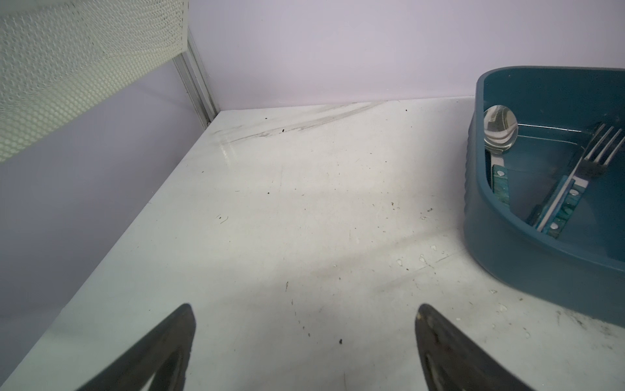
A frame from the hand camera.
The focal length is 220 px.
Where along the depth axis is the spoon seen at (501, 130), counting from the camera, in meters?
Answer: 0.248 meters
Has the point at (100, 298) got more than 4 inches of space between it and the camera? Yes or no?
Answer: yes
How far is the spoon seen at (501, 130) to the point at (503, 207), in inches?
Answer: 6.8 inches
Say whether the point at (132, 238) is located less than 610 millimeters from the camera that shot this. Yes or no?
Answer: yes
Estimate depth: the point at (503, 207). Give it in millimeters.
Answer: 131 millimeters
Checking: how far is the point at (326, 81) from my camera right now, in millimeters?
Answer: 405 millimeters
